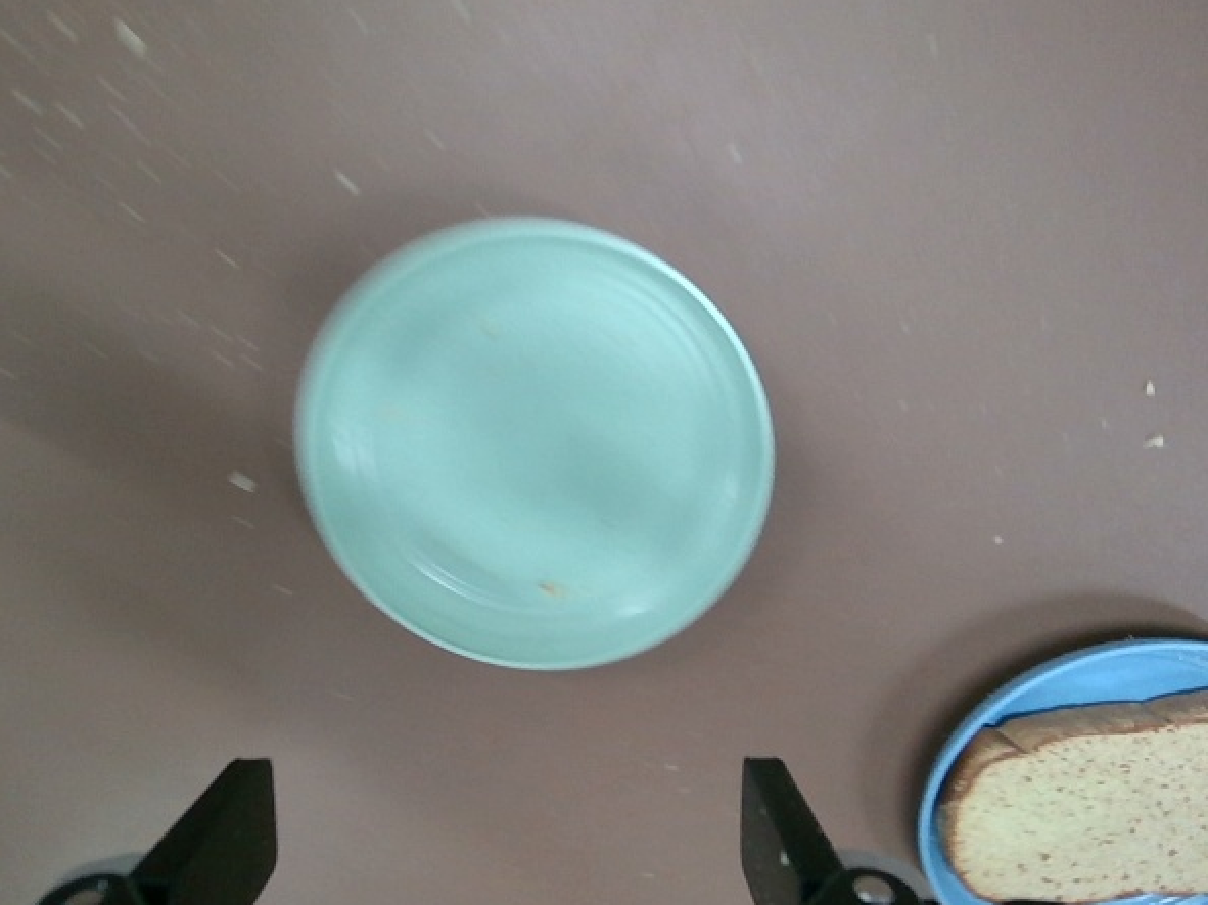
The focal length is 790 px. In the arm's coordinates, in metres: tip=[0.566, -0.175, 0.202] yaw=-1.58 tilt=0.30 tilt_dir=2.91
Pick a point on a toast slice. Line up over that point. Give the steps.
Toast slice: at (1074, 803)
Spot straight below the gripper: (566, 446)
Error right in the image ≈ 0.242 m
Error up in the image ≈ -0.169 m
Image right, in the arm's axes = (cos(yaw), sin(yaw)) = (cos(-1.58), sin(-1.58)) = (-0.009, -1.000)
Image up, in the arm's axes = (-sin(yaw), cos(yaw)) = (1.000, -0.009)
Move = error right × image right + error up × image up = 0.242 × (-0.009, -1.000) + (-0.169) × (1.000, -0.009) = (-0.171, -0.240) m
Goal = tip + move = (0.566, -0.175) + (-0.171, -0.240) = (0.395, -0.415) m
Distance to move = √((-0.171)² + (-0.240)²) = 0.295 m
Lined up to begin with (within 0.02 m)? 0.295 ≥ 0.02, so no
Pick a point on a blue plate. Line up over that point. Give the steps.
Blue plate: at (534, 423)
Spot straight below the gripper: (566, 446)
Error right in the image ≈ -0.015 m
Error up in the image ≈ 0.011 m
Image right, in the arm's axes = (cos(yaw), sin(yaw)) = (cos(-1.58), sin(-1.58)) = (-0.009, -1.000)
Image up, in the arm's axes = (-sin(yaw), cos(yaw)) = (1.000, -0.009)
Move = error right × image right + error up × image up = -0.015 × (-0.009, -1.000) + 0.011 × (1.000, -0.009) = (0.011, 0.015) m
Goal = tip + move = (0.566, -0.175) + (0.011, 0.015) = (0.577, -0.160) m
Distance to move = √(0.011² + 0.015²) = 0.019 m
Lined up to begin with (within 0.02 m)? 0.019 < 0.02, so yes
